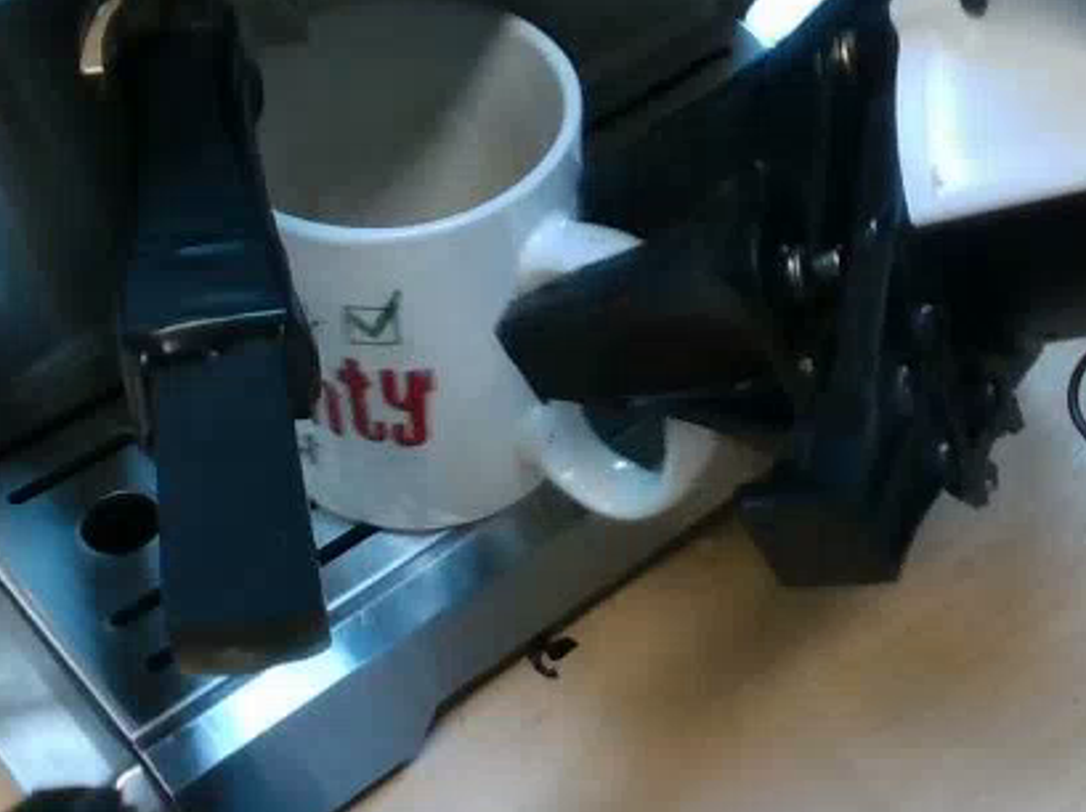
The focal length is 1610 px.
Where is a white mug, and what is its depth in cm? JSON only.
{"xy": [418, 131], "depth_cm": 36.0}
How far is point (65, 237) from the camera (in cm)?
38.6
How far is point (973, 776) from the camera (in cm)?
40.4
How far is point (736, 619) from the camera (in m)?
0.432
